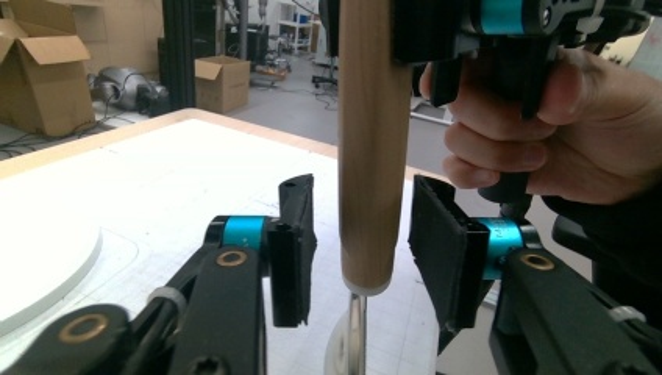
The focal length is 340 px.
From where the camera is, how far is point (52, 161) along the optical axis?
444 mm

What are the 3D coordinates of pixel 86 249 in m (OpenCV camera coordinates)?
(-0.220, 0.056, 0.303)

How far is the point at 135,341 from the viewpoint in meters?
0.05

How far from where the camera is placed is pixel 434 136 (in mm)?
3133

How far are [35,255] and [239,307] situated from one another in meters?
0.34

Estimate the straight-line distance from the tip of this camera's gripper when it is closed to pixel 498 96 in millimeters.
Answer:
101

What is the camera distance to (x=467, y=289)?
7.7 cm

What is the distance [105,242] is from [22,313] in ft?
0.30

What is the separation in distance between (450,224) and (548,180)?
0.15 metres

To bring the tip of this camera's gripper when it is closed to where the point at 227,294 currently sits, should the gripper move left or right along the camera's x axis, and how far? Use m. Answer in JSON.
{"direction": "left", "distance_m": 0.028}

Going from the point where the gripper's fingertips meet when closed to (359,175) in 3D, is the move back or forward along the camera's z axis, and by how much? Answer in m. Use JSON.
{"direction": "back", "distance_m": 0.026}

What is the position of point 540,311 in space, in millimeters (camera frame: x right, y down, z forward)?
(35, 21, 57)

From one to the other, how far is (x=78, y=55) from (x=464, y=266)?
2.31 metres

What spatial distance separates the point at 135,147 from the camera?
516 millimetres

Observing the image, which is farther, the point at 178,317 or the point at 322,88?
the point at 322,88

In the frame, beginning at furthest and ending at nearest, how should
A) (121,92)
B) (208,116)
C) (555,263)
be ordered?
1. (121,92)
2. (208,116)
3. (555,263)

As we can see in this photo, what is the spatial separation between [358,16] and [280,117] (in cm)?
282.6

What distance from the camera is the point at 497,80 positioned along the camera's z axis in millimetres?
164

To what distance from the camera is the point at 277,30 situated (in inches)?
173.32

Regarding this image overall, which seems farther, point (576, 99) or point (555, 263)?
point (576, 99)

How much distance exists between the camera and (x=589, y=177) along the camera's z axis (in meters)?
0.19

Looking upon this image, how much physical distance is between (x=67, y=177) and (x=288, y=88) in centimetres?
349.4

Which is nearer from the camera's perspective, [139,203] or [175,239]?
[175,239]

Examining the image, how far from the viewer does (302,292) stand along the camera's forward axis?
3.16 inches

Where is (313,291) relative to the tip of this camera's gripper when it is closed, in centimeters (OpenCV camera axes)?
(-2.6, 8.9, 20.0)

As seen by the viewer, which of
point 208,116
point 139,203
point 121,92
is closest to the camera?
point 139,203

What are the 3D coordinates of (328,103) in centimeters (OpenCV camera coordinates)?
(-2.7, -85.0, 345.2)
